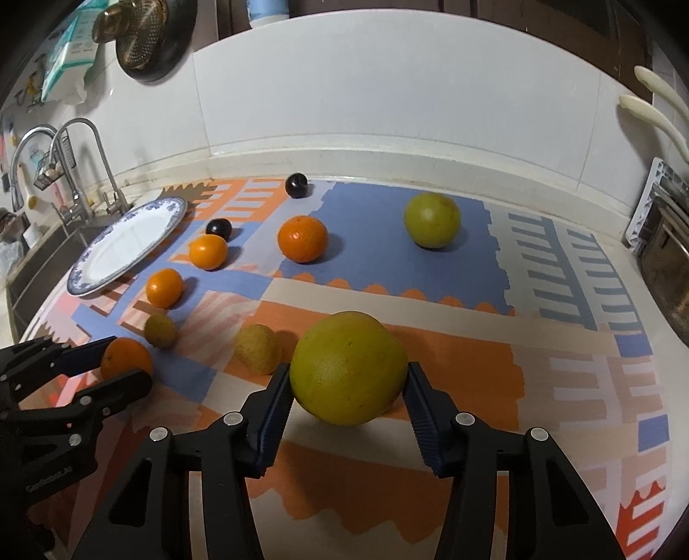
[request] Which is farther out, the spot at (150, 377) or the spot at (127, 219)?
[reply] The spot at (127, 219) is more distant.
[request] How far away from the viewer does the spot at (482, 269) sit?
[reply] About 202 mm.
[request] Depth to the spot at (364, 420), please.
[reply] 96 mm.
[request] i need the depth for the spot at (135, 296)
[reply] Approximately 197 mm.
[request] For this image, determine the depth of the spot at (506, 374).
[reply] 137 mm, roughly.
[request] Compute the depth of the spot at (302, 176) in camera coordinates.
[reply] Somewhere near 288 mm.
[request] Based on this photo, what's the distance between the spot at (150, 377) and the spot at (135, 296)?
[reply] About 130 mm apart.
